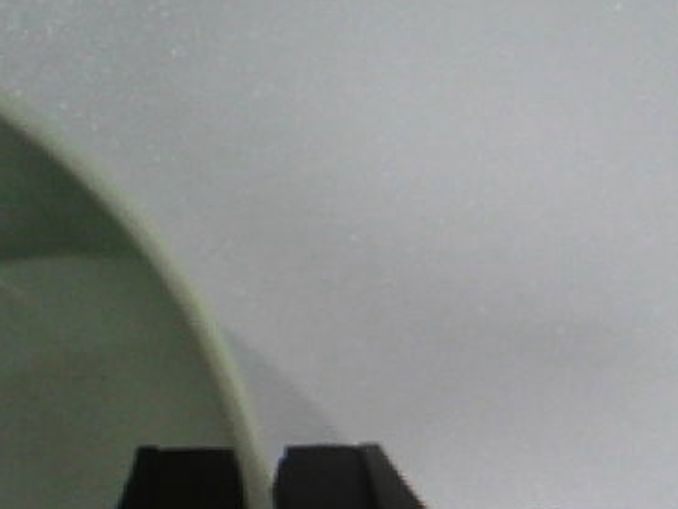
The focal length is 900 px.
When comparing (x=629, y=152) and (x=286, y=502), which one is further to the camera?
(x=629, y=152)

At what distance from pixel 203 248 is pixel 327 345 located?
2.9cm

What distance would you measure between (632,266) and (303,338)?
0.061 meters

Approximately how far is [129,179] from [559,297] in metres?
0.082

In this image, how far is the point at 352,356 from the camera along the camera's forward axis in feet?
0.557

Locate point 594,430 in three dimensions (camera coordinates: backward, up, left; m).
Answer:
(-0.172, -0.032, -0.046)

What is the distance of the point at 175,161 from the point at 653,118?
87 mm

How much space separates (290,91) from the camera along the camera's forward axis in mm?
170

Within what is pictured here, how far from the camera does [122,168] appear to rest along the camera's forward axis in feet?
0.549

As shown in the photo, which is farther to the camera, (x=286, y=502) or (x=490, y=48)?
(x=490, y=48)

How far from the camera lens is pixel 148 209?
0.549 feet

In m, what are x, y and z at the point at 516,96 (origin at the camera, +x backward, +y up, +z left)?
(-0.172, 0.029, -0.032)

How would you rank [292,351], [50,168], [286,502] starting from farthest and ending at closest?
[292,351] > [50,168] > [286,502]

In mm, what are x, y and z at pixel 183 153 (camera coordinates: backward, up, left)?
(-168, 19, 29)

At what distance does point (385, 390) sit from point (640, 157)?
6.3 cm

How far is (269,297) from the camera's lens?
0.554 feet

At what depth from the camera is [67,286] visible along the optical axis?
158mm

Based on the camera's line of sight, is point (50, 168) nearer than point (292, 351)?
Yes

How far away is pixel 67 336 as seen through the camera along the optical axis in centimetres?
15.8

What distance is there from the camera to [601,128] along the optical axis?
0.568 feet

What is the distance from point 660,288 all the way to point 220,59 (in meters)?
0.091

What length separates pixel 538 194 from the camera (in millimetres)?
172

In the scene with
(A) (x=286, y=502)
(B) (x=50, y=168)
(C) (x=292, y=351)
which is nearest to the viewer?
(A) (x=286, y=502)
